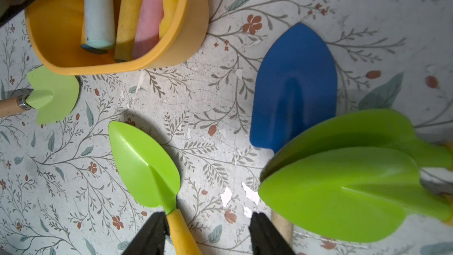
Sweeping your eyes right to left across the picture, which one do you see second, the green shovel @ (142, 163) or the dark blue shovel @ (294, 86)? the green shovel
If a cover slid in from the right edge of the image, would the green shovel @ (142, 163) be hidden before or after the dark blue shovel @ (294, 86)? after
